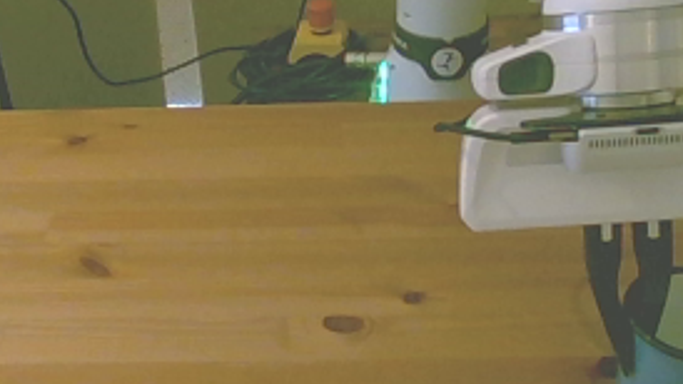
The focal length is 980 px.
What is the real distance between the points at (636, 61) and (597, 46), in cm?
2.3
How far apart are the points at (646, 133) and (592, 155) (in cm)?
3.4
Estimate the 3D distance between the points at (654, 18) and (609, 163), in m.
0.089
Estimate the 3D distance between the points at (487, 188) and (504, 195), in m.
0.011
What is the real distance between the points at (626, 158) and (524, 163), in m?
0.058
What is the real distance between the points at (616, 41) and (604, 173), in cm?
8.2
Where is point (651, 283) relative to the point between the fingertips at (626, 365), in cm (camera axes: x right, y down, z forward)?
0.7, -5.4, -2.3
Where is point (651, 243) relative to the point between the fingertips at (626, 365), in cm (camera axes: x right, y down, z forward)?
0.6, -7.8, -2.7
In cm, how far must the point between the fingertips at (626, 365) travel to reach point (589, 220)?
10.0
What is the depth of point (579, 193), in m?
0.579
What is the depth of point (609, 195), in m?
0.577
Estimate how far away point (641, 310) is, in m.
0.595
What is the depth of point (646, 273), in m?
0.590
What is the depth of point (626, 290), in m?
0.594
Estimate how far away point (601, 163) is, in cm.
57.5
